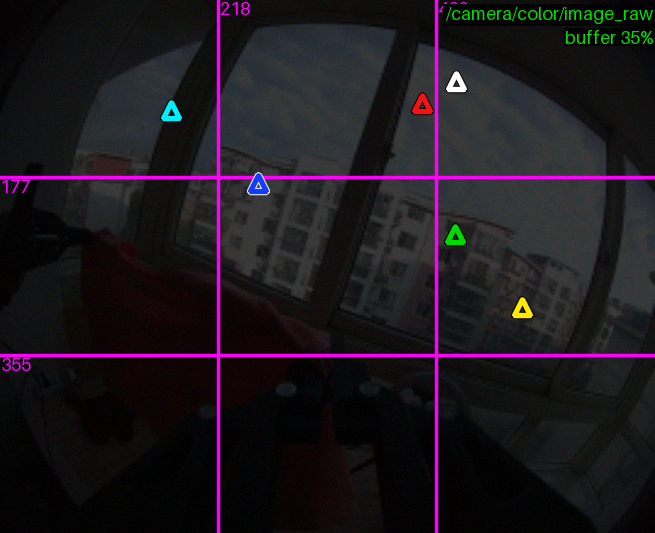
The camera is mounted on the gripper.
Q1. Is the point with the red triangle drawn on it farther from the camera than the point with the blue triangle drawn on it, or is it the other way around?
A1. The point with the blue triangle drawn on it.

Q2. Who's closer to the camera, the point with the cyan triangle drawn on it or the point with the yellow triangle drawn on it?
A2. The point with the yellow triangle drawn on it.

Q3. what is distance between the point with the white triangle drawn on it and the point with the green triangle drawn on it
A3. 432 mm.

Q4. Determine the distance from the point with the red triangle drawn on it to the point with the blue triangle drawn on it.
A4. 499 mm.

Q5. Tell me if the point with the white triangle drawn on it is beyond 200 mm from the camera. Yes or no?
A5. Yes.

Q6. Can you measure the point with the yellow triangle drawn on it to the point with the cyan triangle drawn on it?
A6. 1266 mm.

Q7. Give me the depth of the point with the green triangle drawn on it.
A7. 554 mm.

